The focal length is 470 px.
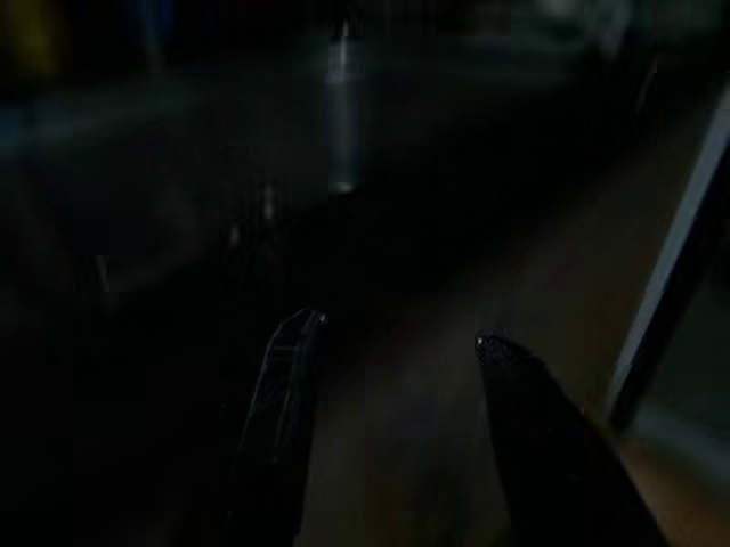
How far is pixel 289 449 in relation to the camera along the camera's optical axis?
0.070 metres

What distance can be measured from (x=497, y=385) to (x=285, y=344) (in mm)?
45

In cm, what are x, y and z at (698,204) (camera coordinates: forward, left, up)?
(76.0, -55.1, 10.4)

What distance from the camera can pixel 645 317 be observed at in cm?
81.0

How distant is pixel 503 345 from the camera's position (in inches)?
4.12

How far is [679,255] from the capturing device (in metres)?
0.799

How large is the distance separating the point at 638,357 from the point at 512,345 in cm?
93.2

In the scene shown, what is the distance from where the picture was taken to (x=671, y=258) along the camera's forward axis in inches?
31.02

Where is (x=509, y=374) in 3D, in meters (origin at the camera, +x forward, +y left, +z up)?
(0.095, -0.030, -0.022)

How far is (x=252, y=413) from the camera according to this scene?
0.077 metres

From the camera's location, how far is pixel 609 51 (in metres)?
0.501

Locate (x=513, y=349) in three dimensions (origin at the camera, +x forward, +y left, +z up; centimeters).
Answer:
(10.1, -3.2, -1.8)

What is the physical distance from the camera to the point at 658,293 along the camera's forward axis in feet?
2.643

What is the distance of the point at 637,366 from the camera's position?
891 mm
